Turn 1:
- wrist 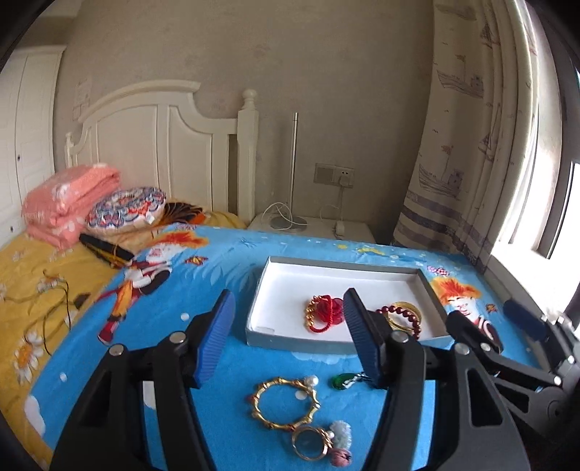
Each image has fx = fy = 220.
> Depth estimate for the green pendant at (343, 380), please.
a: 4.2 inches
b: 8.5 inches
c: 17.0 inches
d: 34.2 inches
b: 8.5 inches
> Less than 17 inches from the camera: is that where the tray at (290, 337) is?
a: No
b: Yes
b: Yes
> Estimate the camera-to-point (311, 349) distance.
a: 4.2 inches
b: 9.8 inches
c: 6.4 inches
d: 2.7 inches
b: 9.8 inches
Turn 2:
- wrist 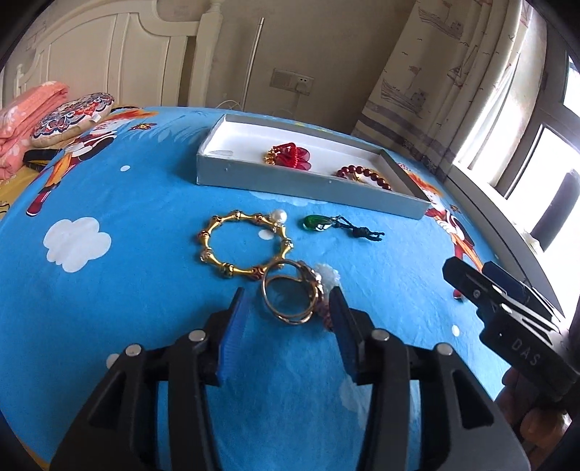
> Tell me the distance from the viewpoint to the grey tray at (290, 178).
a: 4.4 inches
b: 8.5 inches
b: 8.5 inches
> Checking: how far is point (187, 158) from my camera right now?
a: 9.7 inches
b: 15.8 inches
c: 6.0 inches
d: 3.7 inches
a: 9.7 inches
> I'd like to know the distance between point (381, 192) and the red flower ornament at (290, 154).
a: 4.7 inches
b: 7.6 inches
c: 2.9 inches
a: 4.7 inches
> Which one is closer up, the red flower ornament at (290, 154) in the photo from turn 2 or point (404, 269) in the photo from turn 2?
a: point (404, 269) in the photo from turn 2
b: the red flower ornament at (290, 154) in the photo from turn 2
a: point (404, 269) in the photo from turn 2
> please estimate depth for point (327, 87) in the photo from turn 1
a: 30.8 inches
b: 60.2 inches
a: 30.8 inches
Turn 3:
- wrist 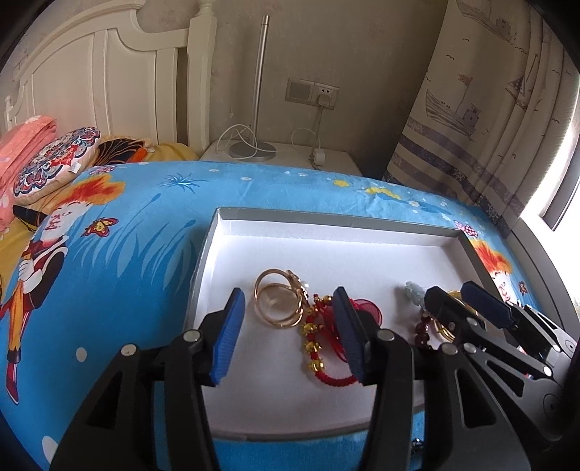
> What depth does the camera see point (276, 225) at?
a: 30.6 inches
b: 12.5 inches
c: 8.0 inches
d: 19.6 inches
c: 8.0 inches
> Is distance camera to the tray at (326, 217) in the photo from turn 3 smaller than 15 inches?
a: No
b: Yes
b: Yes
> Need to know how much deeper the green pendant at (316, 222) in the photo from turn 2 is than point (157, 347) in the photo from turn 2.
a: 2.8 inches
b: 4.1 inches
b: 4.1 inches
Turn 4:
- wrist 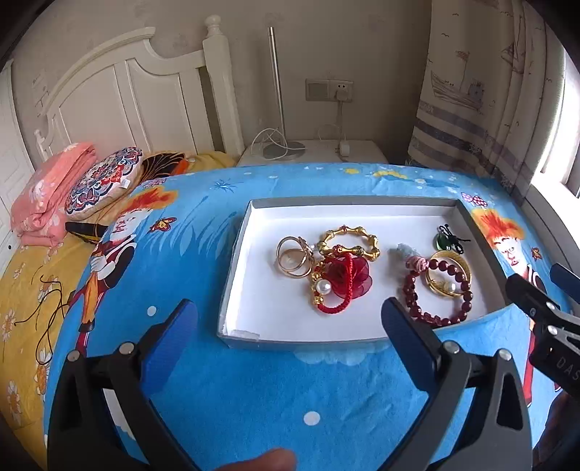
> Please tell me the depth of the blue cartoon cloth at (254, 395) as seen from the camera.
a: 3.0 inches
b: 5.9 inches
b: 5.9 inches
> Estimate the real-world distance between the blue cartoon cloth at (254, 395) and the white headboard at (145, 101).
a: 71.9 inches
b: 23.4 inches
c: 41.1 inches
c: 41.1 inches
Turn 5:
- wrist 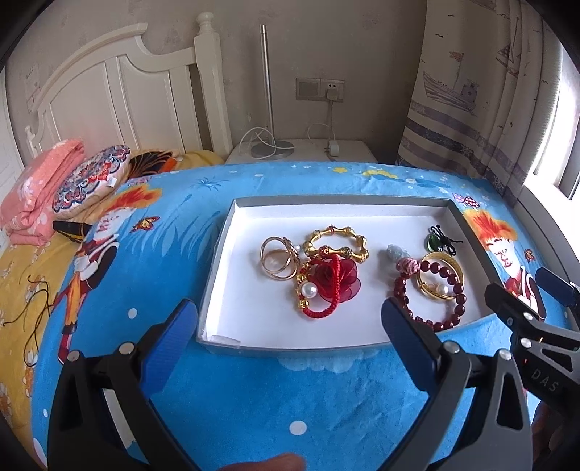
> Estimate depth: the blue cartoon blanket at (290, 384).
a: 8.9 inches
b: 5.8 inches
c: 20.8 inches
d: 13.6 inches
b: 5.8 inches
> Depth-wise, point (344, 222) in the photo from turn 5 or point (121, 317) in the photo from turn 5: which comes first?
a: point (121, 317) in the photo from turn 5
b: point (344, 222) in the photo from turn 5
a: point (121, 317) in the photo from turn 5
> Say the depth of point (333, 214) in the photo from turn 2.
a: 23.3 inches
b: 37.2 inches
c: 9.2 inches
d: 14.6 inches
c: 9.2 inches
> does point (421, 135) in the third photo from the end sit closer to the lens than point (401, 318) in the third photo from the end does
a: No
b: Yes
a: No
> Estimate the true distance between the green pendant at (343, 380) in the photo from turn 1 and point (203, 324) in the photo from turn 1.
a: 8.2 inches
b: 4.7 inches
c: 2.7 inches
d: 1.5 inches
a: 8.2 inches
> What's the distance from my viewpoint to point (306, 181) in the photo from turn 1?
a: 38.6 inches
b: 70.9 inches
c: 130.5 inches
a: 38.6 inches
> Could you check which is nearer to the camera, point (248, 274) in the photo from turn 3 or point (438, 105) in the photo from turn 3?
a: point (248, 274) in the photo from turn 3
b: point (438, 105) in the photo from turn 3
a: point (248, 274) in the photo from turn 3
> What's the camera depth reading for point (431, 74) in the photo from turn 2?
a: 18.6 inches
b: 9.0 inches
a: 18.6 inches
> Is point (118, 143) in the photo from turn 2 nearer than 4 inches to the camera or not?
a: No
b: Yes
a: No
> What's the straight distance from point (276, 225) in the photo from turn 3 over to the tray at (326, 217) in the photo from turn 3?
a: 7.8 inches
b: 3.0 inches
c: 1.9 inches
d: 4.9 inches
c: 1.9 inches
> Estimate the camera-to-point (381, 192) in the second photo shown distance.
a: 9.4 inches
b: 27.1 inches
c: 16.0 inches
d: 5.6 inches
a: 9.4 inches
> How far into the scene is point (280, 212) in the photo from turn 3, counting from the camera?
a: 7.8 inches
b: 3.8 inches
a: 7.8 inches
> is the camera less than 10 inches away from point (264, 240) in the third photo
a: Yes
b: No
a: Yes
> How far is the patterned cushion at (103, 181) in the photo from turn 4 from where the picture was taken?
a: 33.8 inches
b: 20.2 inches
b: 20.2 inches
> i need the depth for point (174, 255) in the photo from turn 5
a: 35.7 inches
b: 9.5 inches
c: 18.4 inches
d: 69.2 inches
b: 9.5 inches
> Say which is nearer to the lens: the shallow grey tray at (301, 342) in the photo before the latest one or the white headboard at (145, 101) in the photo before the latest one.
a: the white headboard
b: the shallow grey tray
b: the shallow grey tray
